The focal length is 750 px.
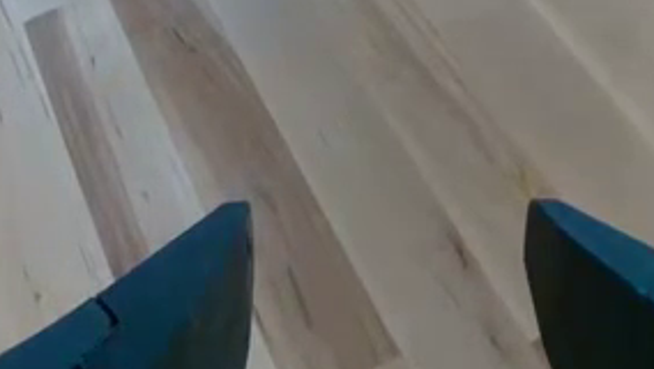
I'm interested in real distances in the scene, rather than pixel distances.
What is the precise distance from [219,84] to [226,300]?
264mm

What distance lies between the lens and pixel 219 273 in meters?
0.08

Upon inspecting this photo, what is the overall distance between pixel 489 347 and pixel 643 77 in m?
0.14

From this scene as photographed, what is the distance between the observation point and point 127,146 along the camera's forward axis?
1.091 ft

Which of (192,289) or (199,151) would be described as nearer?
(192,289)

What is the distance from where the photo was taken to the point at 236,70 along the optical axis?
0.34m

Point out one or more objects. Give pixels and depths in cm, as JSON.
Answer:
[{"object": "plank table", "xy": [40, 79], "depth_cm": 35.2}]

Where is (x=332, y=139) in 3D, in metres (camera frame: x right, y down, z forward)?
(0.003, -0.020, 0.326)

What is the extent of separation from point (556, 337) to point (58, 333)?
61mm

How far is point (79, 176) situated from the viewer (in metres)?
0.33

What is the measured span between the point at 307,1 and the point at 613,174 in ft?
0.53

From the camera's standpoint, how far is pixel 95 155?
1.089 feet

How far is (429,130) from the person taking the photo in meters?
0.32

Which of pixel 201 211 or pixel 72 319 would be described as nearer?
pixel 72 319

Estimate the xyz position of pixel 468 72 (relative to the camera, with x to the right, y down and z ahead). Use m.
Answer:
(0.064, -0.051, 0.334)

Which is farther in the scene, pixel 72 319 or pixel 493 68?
pixel 493 68

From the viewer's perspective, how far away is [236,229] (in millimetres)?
95

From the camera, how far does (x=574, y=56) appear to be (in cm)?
33.3
